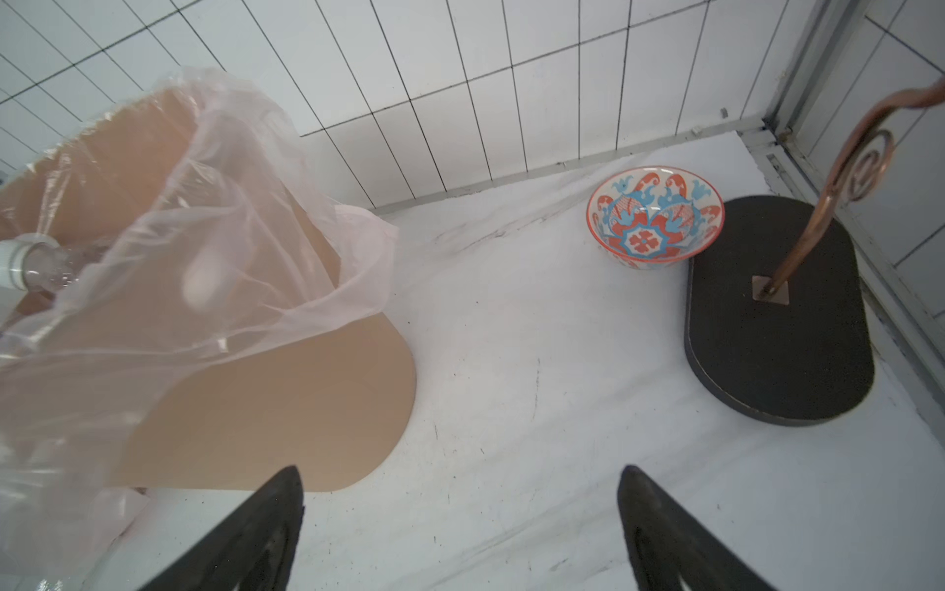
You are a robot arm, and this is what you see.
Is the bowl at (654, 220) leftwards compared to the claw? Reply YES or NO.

NO

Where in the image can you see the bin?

(255, 399)

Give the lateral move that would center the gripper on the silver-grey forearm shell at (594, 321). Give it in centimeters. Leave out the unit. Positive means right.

Not found

